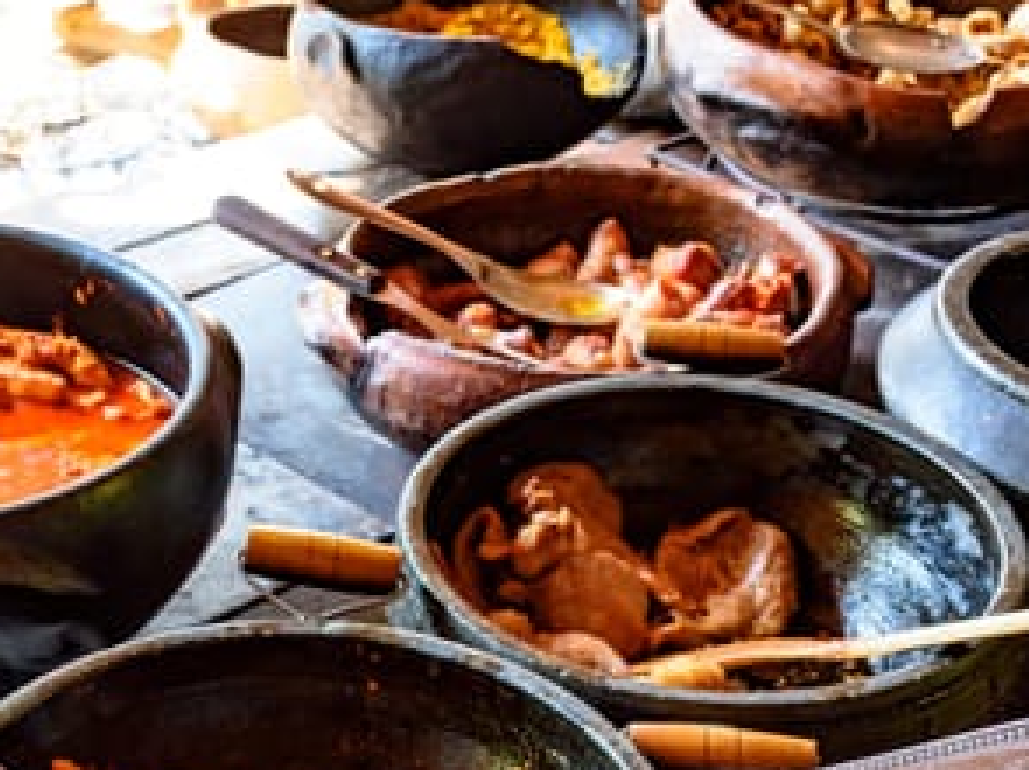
> Checking: how far is the spot at pixel (x=1, y=645) from my camera right now, in feet? Return JSON.
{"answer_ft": 3.5}
> Is the shallow clay dish at (x=540, y=222) more distant from the camera than 10 feet? Return JSON.
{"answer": false}
> The spot at pixel (x=572, y=589) — depth, in feet? Return JSON.
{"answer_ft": 3.8}
> Is the spot at pixel (x=568, y=106) or the spot at pixel (x=155, y=379) the nearer one? Return JSON.
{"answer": "spot at pixel (x=155, y=379)"}
> The spot at pixel (x=1, y=645) to the shallow clay dish at (x=540, y=222), how far, in feet? Return JSON.
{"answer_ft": 1.7}
